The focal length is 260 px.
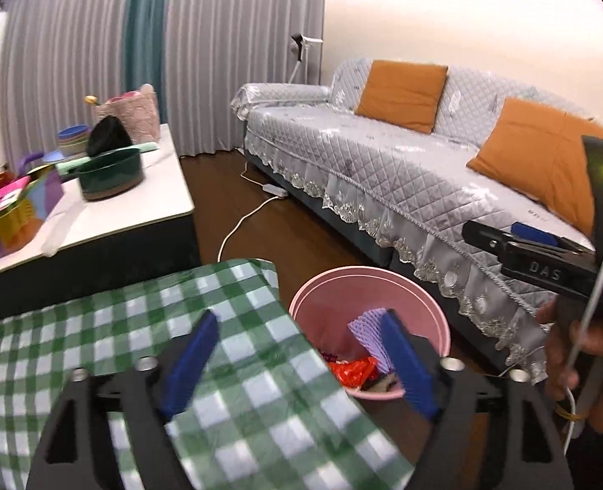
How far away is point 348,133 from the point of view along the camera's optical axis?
83.7 cm

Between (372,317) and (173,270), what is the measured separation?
372mm

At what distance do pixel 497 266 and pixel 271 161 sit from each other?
1.174m

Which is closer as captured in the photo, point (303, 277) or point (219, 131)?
point (303, 277)

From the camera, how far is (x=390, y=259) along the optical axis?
794 millimetres

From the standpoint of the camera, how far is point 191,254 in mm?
367

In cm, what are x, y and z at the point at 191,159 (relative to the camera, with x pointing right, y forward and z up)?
(-92.0, 194.8, 72.0)

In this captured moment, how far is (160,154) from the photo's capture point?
58.9 centimetres

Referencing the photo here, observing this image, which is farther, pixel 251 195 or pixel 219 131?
pixel 219 131

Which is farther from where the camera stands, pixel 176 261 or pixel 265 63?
pixel 265 63

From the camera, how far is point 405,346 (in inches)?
3.62

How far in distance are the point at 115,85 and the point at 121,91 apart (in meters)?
0.084

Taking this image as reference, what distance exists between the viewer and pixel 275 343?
0.283 m

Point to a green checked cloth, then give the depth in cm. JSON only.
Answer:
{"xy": [132, 319], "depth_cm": 28.7}

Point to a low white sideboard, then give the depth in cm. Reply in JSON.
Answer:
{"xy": [141, 205], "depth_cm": 33.9}

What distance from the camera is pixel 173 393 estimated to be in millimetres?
64

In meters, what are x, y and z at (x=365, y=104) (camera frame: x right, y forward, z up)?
(0.373, 1.303, 0.813)

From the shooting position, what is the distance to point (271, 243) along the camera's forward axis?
1.002 metres

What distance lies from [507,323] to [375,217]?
48.6 centimetres

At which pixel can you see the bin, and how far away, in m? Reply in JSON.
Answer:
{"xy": [367, 277], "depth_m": 0.462}

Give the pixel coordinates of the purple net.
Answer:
(364,323)
